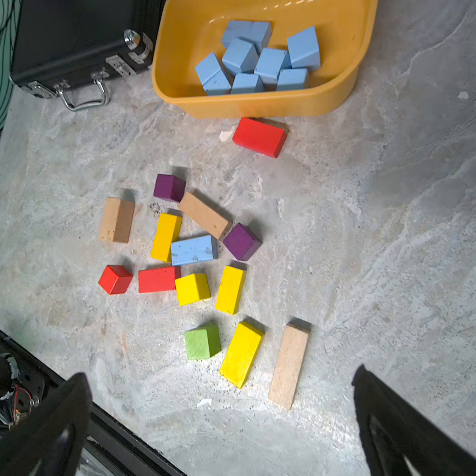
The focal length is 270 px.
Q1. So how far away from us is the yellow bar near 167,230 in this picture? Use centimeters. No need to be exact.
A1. Its depth is about 36cm.

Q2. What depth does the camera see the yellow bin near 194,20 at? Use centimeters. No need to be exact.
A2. The camera is 38cm from the yellow bin near 194,20.

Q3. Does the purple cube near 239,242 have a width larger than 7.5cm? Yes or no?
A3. No.

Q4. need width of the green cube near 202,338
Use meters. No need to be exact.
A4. About 0.04m across.

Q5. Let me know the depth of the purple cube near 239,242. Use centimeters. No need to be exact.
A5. It's about 30cm away.

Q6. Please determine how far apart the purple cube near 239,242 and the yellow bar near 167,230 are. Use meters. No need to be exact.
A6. Roughly 0.11m in a straight line.

